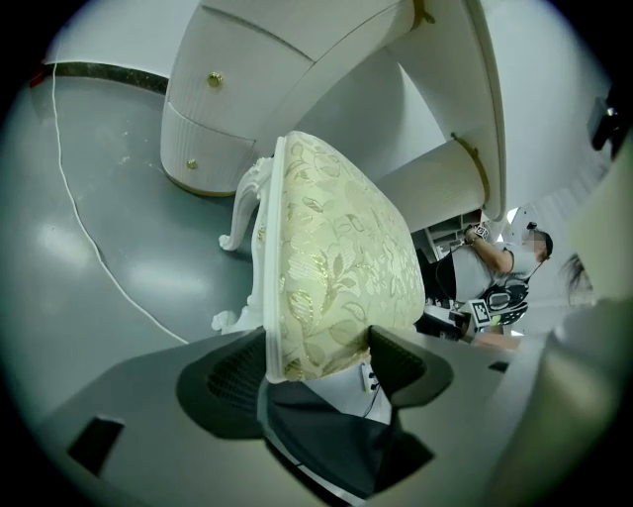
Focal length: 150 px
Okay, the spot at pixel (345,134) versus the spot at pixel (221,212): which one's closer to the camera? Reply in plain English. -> The spot at pixel (221,212) is closer to the camera.
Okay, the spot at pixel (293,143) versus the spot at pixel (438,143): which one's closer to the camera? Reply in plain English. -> The spot at pixel (293,143) is closer to the camera.
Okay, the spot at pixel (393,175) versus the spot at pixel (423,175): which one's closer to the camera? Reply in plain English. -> The spot at pixel (423,175) is closer to the camera.
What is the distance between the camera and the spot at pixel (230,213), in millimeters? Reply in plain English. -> Approximately 471 millimeters.
